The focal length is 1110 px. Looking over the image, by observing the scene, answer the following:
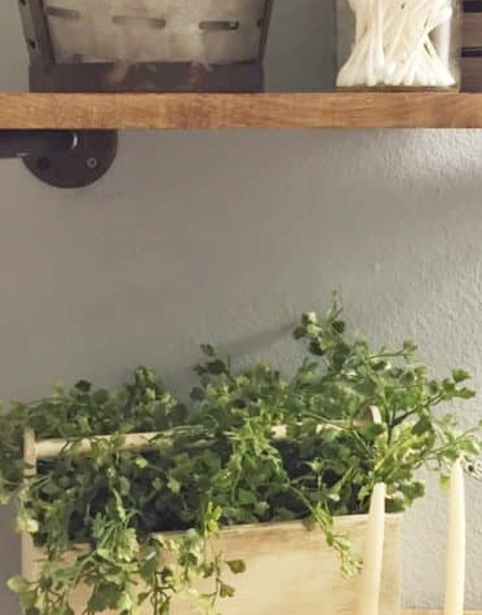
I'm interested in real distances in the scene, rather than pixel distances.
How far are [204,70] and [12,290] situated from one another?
311 millimetres

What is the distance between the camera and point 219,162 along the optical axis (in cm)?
90

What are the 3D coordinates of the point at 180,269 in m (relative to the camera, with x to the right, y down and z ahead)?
(-0.05, -0.03, 0.92)

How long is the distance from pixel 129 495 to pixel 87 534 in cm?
4

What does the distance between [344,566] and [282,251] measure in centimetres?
26

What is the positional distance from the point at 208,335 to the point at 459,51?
0.33 metres

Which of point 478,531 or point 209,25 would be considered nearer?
point 209,25

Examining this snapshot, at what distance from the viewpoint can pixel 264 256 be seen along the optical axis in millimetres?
907

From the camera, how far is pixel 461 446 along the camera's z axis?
0.79 meters

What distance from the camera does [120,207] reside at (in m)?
0.91

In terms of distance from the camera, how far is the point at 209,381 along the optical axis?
888 mm

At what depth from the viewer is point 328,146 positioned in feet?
2.91

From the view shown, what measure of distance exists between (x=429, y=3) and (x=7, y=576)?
0.60 metres

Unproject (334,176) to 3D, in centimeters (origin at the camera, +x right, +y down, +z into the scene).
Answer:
(8, -11, 89)

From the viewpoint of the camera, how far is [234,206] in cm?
90

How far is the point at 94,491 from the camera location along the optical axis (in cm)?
79

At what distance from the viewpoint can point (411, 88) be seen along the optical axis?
0.68 meters

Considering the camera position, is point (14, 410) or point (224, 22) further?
point (14, 410)

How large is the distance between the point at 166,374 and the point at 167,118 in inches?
12.3

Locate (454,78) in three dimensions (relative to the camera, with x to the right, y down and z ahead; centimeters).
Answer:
(14, -15, 70)

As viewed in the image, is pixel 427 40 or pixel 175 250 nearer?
pixel 427 40
